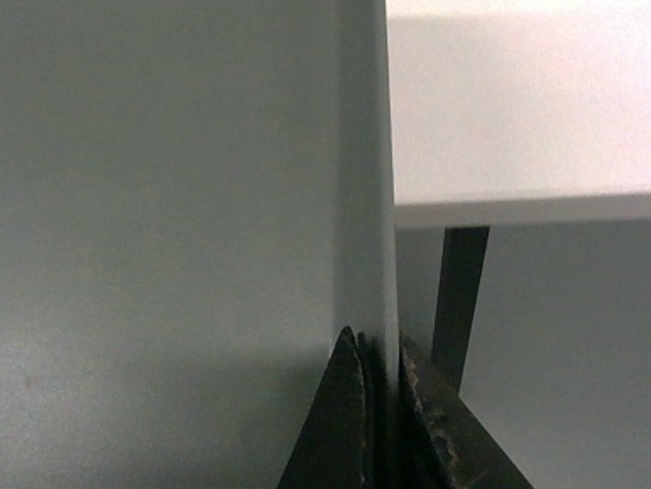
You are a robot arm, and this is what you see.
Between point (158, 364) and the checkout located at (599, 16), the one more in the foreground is point (158, 364).
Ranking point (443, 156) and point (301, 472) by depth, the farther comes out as point (443, 156).
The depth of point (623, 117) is twenty-six centimetres.
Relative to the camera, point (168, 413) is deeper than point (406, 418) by two centimetres.
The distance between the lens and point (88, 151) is twelve centimetres.
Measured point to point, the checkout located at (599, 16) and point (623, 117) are five centimetres apart.
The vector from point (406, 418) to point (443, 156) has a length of eighteen centimetres.
